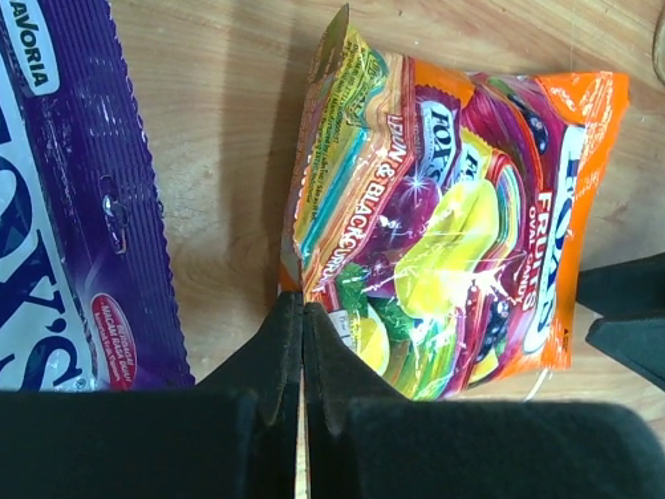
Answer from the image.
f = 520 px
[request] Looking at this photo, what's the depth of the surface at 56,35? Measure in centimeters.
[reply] About 9.7 cm
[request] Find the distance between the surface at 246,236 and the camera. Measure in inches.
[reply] About 6.3 in
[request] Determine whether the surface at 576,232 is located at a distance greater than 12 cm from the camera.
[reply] Yes
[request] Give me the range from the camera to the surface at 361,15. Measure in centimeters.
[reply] About 16.7 cm
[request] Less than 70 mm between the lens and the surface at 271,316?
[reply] No
